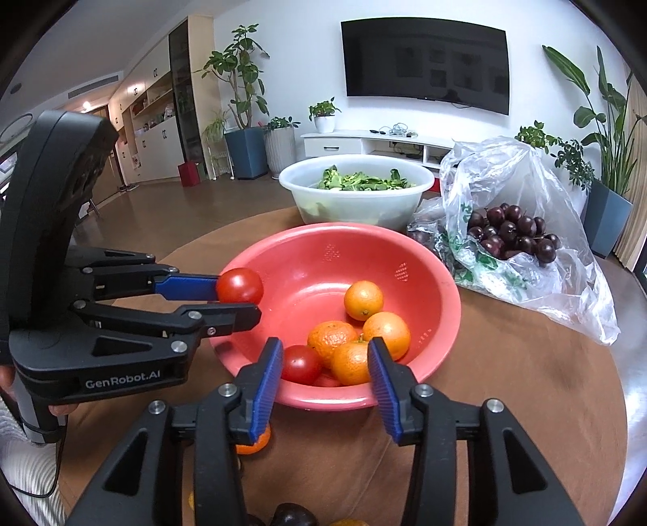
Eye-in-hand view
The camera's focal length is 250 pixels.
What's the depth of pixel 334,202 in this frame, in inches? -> roughly 11.4 in
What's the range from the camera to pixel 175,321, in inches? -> roughly 3.9 in
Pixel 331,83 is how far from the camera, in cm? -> roughly 166.1 cm
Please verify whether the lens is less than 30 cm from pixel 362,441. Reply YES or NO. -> YES
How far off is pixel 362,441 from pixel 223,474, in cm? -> roughly 13.1 cm
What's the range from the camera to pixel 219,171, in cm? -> roughly 262.1 cm
